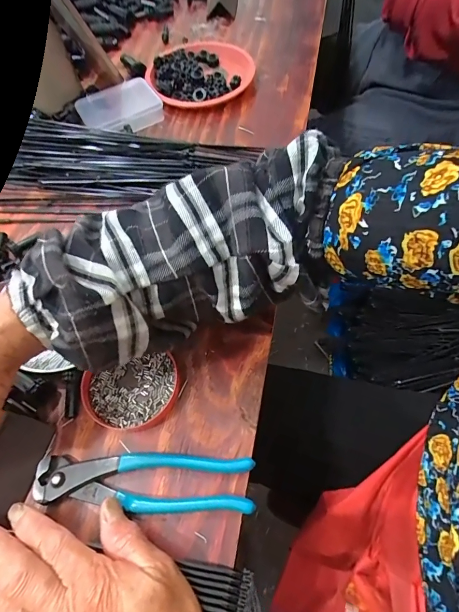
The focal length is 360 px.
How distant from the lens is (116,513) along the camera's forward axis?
25.0cm

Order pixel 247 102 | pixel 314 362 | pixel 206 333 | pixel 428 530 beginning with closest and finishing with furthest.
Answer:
pixel 428 530
pixel 206 333
pixel 247 102
pixel 314 362

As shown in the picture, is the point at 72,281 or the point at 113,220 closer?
the point at 72,281

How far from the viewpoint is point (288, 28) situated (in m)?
0.582

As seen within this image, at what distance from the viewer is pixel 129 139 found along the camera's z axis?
432 millimetres

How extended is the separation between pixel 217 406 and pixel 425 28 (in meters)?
0.515

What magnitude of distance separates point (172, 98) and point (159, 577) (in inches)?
20.63

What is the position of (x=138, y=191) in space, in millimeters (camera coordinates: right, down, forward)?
(-107, -135, 421)

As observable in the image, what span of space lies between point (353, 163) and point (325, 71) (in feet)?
2.291

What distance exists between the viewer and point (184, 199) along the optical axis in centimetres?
22.1

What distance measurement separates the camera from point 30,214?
420mm

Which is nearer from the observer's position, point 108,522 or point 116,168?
point 108,522

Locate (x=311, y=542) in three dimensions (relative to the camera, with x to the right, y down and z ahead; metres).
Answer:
(0.096, 0.280, 0.423)

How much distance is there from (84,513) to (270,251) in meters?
0.239

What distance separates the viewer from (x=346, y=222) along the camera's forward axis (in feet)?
0.657

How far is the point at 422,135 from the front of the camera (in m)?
0.695

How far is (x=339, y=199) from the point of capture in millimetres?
207

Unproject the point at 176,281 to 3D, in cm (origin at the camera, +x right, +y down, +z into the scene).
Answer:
(-3.3, -1.5, 22.1)

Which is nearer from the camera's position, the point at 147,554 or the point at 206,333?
the point at 147,554

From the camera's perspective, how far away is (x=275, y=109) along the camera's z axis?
509mm

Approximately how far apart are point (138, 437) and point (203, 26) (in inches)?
26.52

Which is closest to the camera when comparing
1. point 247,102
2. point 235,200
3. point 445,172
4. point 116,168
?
point 445,172

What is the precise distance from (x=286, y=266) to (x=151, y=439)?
185 mm
